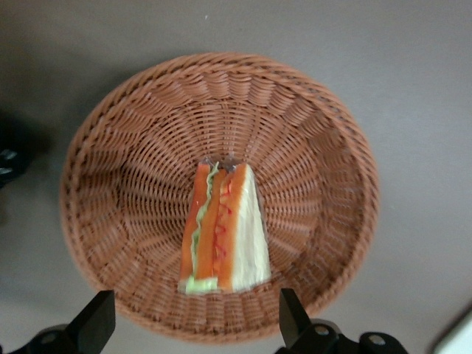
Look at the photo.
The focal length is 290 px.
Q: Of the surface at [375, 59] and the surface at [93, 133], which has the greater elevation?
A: surface at [93, 133]
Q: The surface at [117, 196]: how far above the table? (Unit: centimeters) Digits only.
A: 1.7
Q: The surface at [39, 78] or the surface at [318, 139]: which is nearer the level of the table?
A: surface at [39, 78]
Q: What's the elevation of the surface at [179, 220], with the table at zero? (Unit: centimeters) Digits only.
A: 1.7
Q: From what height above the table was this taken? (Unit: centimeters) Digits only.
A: 28.9
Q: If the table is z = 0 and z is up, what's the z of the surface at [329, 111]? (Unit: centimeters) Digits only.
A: 3.8
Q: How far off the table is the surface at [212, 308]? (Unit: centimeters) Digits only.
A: 2.8
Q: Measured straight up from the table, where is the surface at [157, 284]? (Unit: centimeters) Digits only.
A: 2.5
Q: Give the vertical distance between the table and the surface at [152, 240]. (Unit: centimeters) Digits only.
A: 1.6
